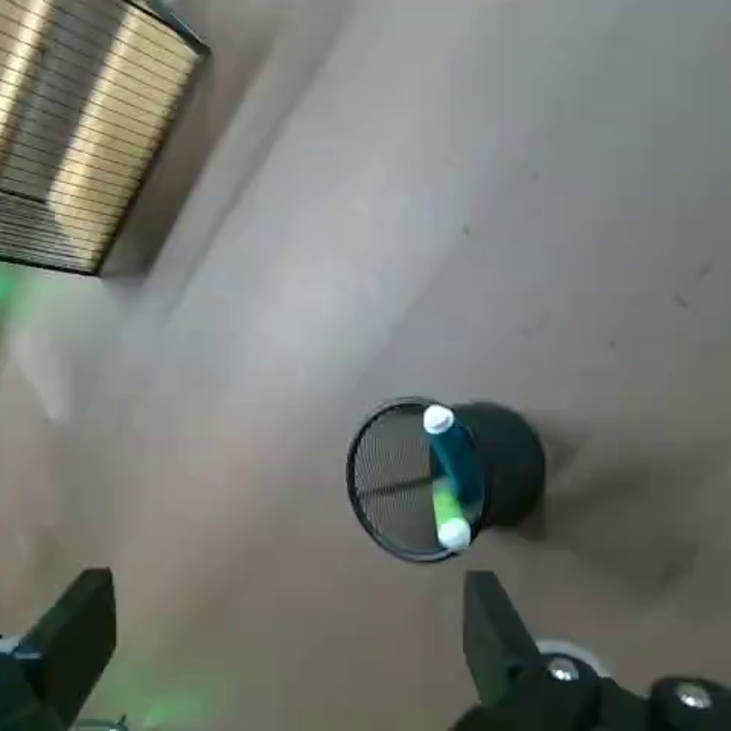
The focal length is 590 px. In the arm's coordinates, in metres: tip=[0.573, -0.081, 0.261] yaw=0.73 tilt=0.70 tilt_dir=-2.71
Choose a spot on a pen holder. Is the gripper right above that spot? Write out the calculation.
Pen holder: at (506, 465)
Where the gripper would land: (581, 478)
Offset right in the image ~ -0.025 m
Offset up in the image ~ 0.011 m
Image right, in the arm's axes = (cos(yaw), sin(yaw)) = (cos(0.73), sin(0.73)) = (0.745, 0.667)
Image up, in the arm's axes = (-sin(yaw), cos(yaw)) = (-0.667, 0.745)
Move = offset right * image right + offset up * image up = -0.025 * (0.745, 0.667) + 0.011 * (-0.667, 0.745) = (-0.026, -0.008) m
Target = tip + move = (0.573, -0.081) + (-0.026, -0.008) = (0.547, -0.089) m
Distance to move = sqrt((-0.026)**2 + (-0.008)**2) = 0.027 m
Lined up (within 0.02 m)? 0.027 >= 0.02, so no
